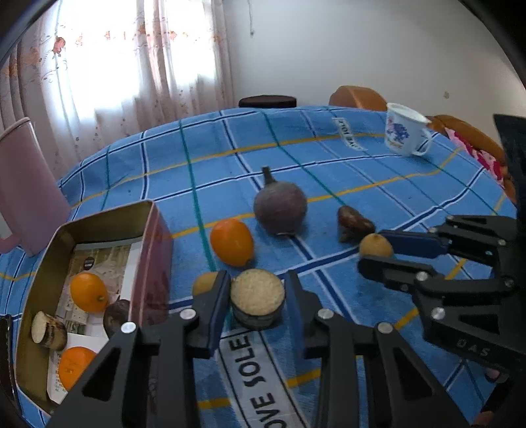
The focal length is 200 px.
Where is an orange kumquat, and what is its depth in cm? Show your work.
Pixel: (232, 242)
Edges: (213, 251), (253, 238)
Size in pixels = sqrt((253 - 213)^2 + (251 - 238)^2) = 42 px
Real size ≈ 3.3 cm
Depth = focal length * real size / size in pixels = 200 * 3.3 / 42 = 15.7 cm
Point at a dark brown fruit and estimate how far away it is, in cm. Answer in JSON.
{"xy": [355, 222], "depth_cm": 16.0}
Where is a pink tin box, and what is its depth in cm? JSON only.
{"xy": [158, 250], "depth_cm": 14.7}
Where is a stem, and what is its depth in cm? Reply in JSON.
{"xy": [267, 175], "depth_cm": 17.6}
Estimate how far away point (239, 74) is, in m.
1.929
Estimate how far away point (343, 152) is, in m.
0.314
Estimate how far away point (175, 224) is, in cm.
20.8
